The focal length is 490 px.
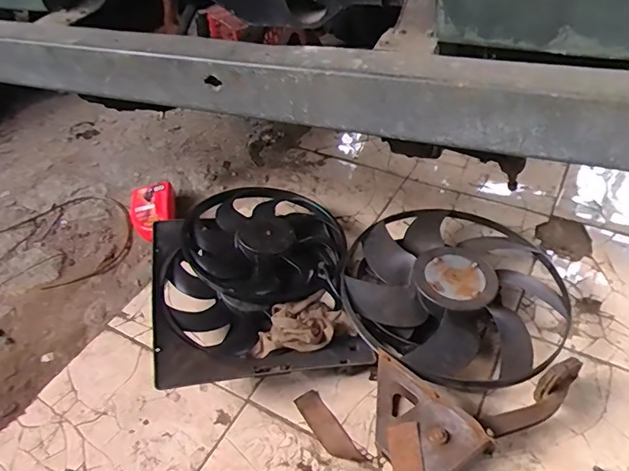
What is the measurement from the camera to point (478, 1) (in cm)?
65.5

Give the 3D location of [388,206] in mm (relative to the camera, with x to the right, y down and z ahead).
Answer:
(197, -77, 1314)

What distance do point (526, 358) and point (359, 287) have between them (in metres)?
0.341

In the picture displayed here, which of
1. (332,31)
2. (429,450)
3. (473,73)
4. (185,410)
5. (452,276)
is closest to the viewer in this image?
(473,73)

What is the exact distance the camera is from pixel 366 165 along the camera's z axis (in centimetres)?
146.3

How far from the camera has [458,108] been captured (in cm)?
66.1

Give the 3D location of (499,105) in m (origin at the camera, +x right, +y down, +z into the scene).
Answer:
(0.239, -0.169, 0.637)

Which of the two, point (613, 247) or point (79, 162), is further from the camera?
point (79, 162)

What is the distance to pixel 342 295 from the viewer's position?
3.342 ft

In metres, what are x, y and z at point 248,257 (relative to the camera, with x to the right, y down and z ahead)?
(-0.139, 0.047, 1.036)

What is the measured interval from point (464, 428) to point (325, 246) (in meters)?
0.498

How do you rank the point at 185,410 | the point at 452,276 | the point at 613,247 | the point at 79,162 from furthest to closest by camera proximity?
the point at 79,162, the point at 613,247, the point at 452,276, the point at 185,410

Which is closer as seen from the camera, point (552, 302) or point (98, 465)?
point (98, 465)

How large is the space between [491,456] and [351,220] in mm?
644

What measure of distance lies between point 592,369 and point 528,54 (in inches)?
24.77

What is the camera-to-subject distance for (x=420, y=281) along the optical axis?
0.986m

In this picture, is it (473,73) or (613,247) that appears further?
(613,247)

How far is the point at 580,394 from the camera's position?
3.019ft

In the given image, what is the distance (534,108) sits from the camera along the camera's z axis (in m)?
0.620

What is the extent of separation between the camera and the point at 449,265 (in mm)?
1027

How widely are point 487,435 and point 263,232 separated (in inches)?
23.21

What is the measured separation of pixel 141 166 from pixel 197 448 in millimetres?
848

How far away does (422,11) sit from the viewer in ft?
2.558
